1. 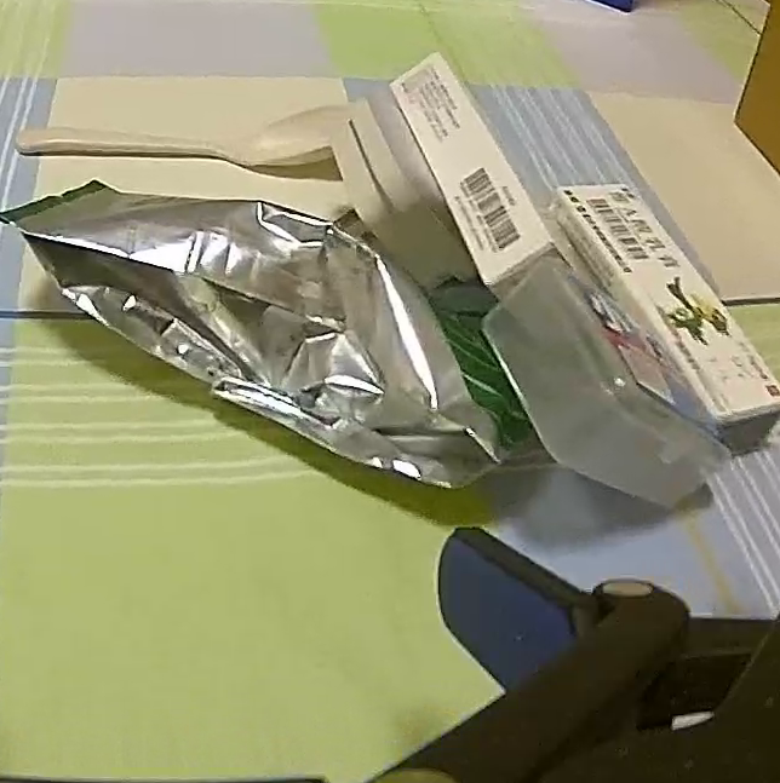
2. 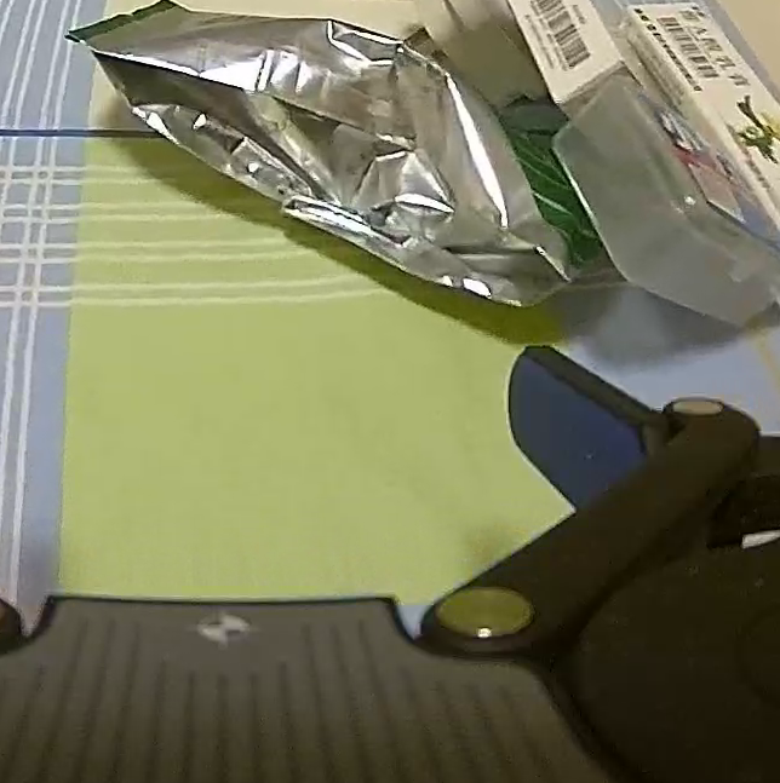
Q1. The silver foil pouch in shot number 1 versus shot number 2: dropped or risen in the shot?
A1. dropped

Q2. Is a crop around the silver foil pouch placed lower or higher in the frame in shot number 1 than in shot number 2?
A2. lower

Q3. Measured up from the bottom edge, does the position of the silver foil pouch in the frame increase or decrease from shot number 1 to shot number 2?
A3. increase

